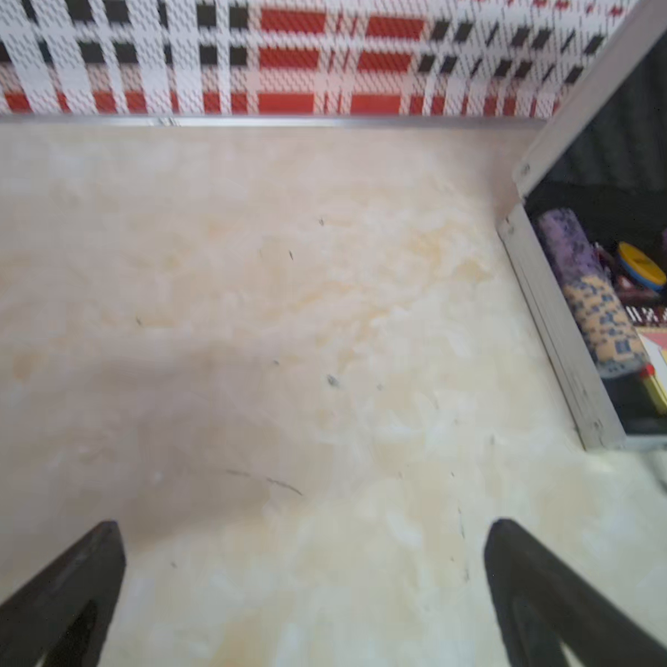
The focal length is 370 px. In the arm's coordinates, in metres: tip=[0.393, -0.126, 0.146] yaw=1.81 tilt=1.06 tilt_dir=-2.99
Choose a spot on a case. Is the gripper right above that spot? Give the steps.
Case: at (572, 369)
Going straight down, the gripper lands at: (262, 568)
Gap right in the image ~ 0.225 m
Gap up in the image ~ 0.119 m
Image right, in the arm's axes = (cos(yaw), sin(yaw)) = (cos(1.81), sin(1.81)) = (-0.237, 0.972)
Image up, in the arm's axes = (-sin(yaw), cos(yaw)) = (-0.972, -0.237)
Move = gap right * image right + gap up * image up = 0.225 * (-0.237, 0.972) + 0.119 * (-0.972, -0.237) = (-0.169, 0.190) m
New position = tip + move = (0.393, -0.126) + (-0.169, 0.190) = (0.224, 0.064) m
Length of the move = sqrt((-0.169)**2 + 0.190**2) = 0.254 m
Lined up (within 0.02 m)? 0.254 >= 0.02, so no
